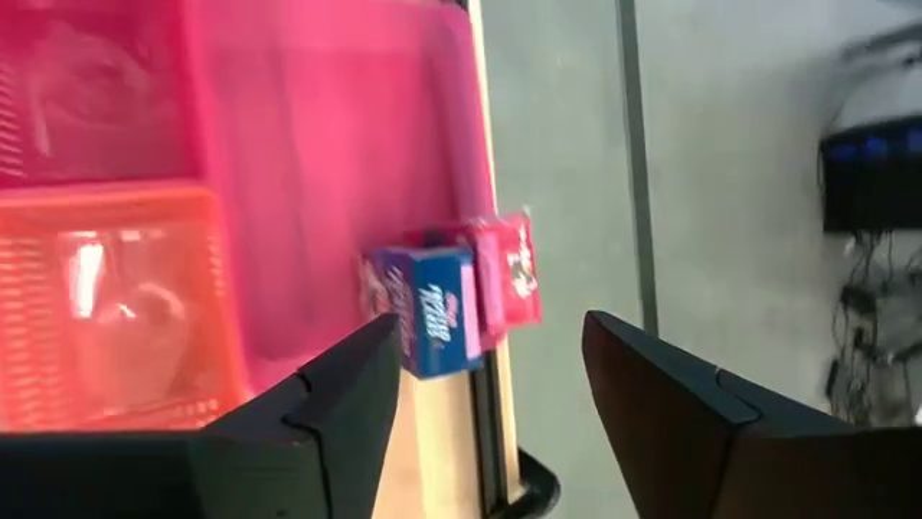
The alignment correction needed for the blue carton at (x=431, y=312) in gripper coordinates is 2.7 cm to the left and 6.5 cm down.
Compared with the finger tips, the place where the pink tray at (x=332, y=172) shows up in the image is higher.
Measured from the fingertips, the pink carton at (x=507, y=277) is 17.8 cm away.
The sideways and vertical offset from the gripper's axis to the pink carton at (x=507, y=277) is 1.8 cm to the right and 5.5 cm down.
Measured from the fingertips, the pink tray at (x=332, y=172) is 29.1 cm away.
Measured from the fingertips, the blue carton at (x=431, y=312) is 15.7 cm away.
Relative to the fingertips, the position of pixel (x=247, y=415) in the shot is lower.
